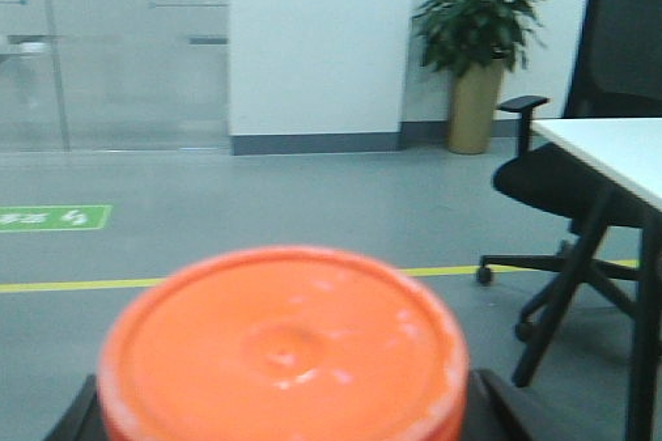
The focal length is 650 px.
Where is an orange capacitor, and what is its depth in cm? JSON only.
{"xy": [281, 353], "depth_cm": 8.1}
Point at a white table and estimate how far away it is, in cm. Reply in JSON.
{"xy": [635, 157], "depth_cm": 125.4}
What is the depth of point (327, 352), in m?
0.081
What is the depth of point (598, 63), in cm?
210.2
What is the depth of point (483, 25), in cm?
325.4
